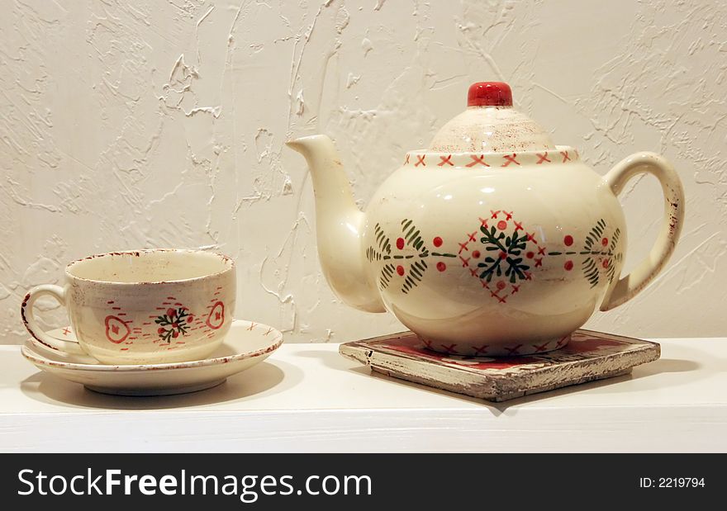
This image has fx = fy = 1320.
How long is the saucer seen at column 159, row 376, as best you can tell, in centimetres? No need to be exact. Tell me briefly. Somewhere around 15 centimetres.
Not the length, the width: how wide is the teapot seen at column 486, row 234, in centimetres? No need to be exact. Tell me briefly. About 22 centimetres.
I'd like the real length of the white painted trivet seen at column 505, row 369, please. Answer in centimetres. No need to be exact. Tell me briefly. 19 centimetres end to end.
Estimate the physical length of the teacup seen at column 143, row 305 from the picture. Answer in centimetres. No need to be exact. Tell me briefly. It measures roughly 13 centimetres.
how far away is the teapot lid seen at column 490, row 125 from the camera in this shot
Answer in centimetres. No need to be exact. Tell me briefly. Roughly 81 centimetres from the viewpoint.
